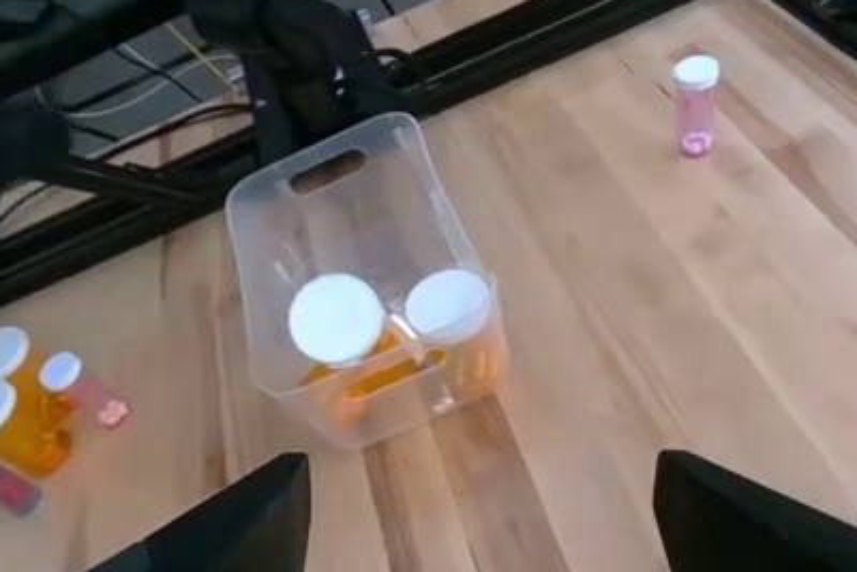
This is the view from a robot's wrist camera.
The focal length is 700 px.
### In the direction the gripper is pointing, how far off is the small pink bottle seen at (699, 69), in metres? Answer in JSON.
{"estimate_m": 0.376}

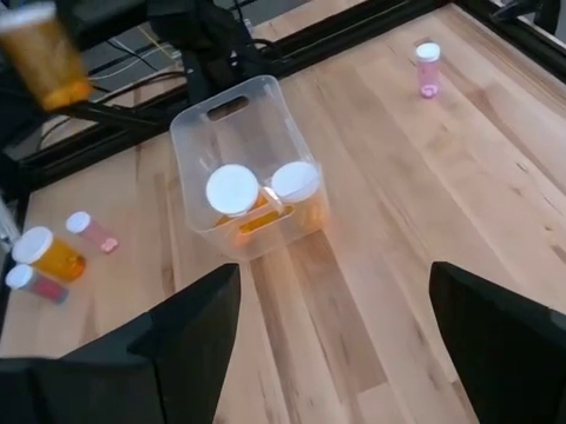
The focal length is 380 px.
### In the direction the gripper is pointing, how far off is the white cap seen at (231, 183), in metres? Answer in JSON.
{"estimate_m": 0.222}

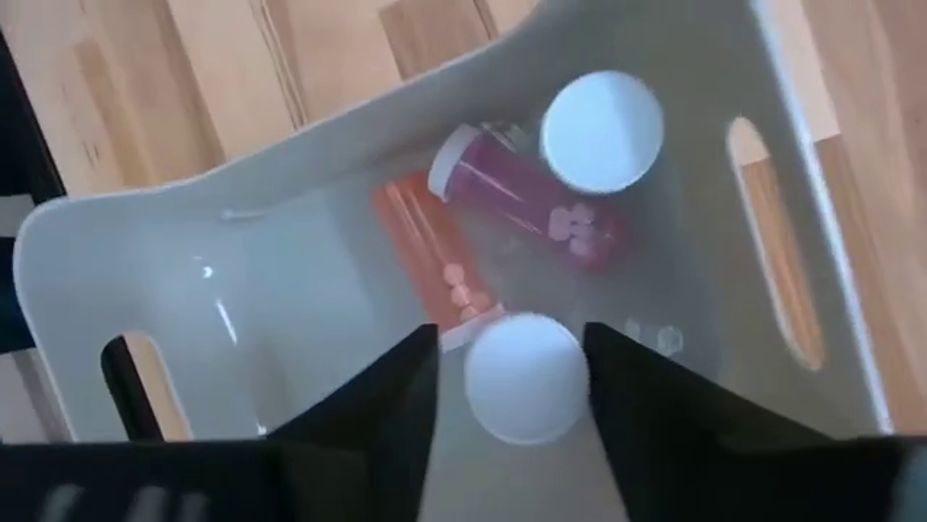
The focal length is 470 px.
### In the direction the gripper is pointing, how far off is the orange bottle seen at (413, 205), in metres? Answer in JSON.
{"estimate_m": 0.063}

